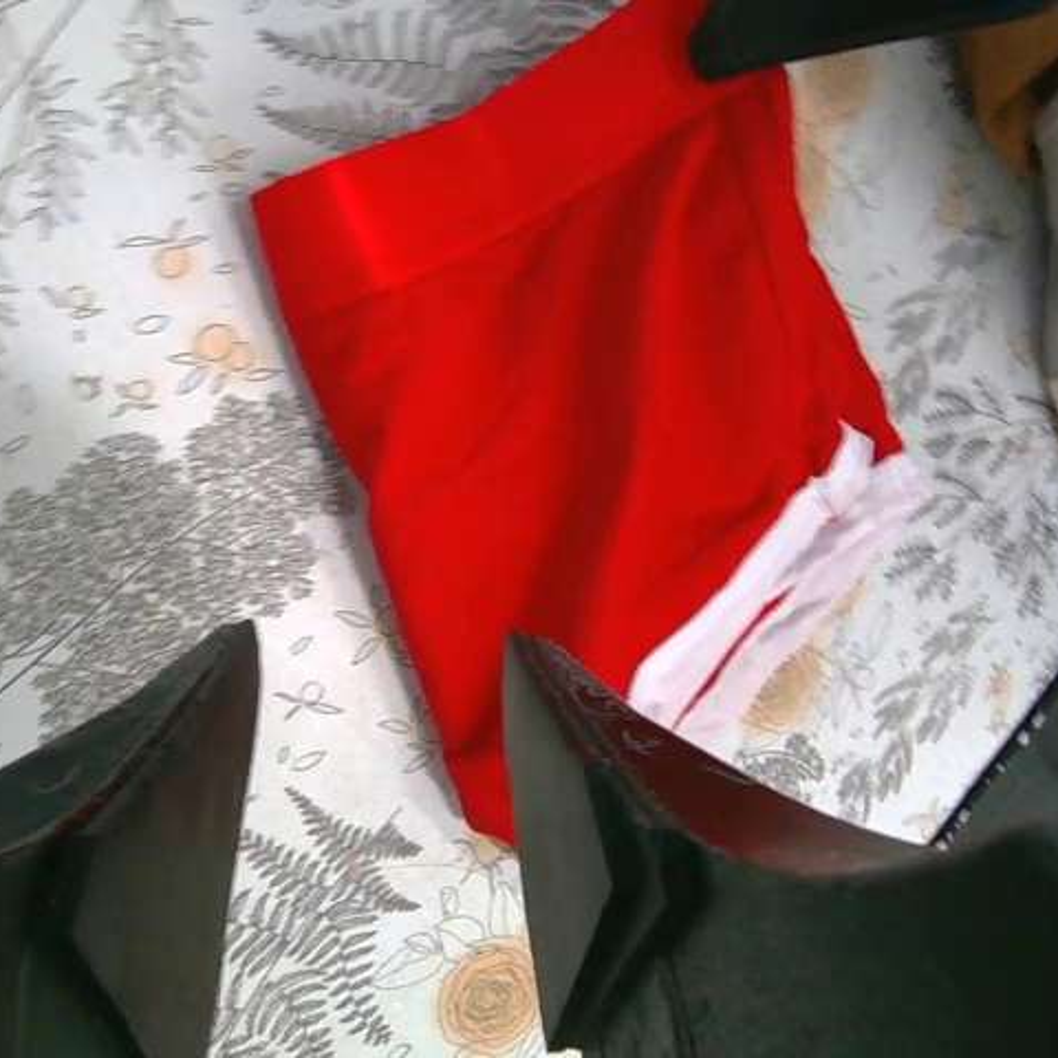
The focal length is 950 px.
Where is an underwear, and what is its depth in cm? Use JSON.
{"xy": [587, 373], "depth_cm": 27.4}
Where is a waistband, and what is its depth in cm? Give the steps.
Position in the image: (386, 210)
Endpoints: (272, 269), (686, 57)
Apparent span = √((686 − 272)² + (269 − 57)²) = 465 px
True span ≈ 12.4 cm
Depth = focal length × true span ÷ apparent span = 950 × 12.4 ÷ 465 = 25.3 cm
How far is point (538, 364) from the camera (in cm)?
27.0
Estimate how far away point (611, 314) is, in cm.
27.1
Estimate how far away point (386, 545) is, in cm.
26.5
